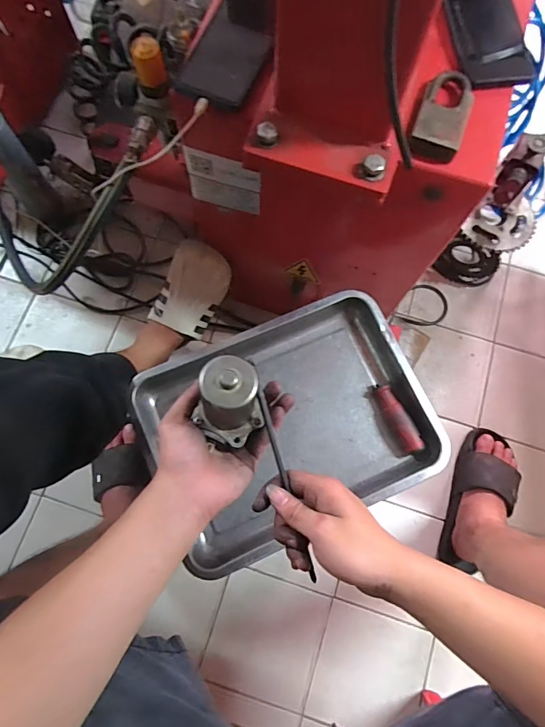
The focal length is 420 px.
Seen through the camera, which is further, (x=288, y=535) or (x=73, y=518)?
(x=73, y=518)

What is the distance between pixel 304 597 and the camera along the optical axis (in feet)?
2.61

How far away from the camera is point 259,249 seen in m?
0.80

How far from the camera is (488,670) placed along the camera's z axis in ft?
1.01

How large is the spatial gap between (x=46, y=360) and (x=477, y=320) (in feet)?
2.81

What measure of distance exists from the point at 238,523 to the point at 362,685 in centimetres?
45.5

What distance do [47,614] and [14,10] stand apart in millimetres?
1089

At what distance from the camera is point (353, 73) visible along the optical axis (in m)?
0.40

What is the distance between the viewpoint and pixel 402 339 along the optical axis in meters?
0.91

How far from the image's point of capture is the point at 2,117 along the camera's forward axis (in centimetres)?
75.4

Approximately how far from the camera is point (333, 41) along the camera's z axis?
38.8cm

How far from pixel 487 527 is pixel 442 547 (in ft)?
0.54

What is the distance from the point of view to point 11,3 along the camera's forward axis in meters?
0.82

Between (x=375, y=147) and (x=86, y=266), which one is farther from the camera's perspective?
(x=86, y=266)

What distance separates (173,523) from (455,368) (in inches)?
29.65

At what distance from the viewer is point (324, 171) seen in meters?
0.41

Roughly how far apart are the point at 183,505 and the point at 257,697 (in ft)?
2.02

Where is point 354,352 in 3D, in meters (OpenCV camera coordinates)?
(0.128, -0.016, 0.657)

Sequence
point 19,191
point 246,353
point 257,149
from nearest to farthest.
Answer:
point 257,149 → point 246,353 → point 19,191

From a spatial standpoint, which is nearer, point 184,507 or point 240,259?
point 184,507

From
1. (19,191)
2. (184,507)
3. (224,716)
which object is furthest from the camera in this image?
(19,191)

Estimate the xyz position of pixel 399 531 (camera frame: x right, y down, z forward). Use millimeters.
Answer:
(242, 321, 802)

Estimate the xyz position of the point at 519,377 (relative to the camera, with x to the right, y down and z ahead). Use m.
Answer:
(0.533, 0.031, 0.906)
